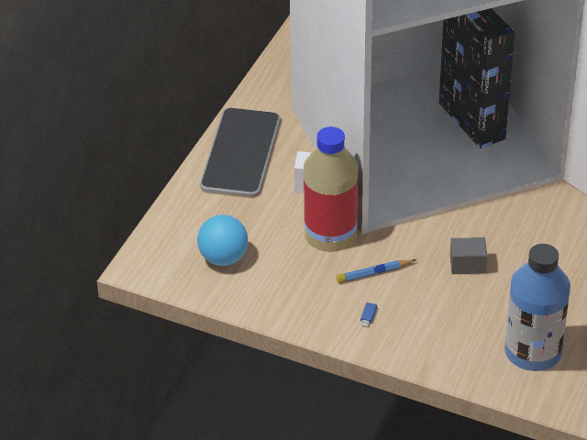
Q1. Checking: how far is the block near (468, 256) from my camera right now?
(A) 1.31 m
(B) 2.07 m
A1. (B)

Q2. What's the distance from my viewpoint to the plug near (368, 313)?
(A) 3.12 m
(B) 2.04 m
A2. (B)

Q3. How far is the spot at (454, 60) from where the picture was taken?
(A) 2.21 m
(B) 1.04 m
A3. (A)

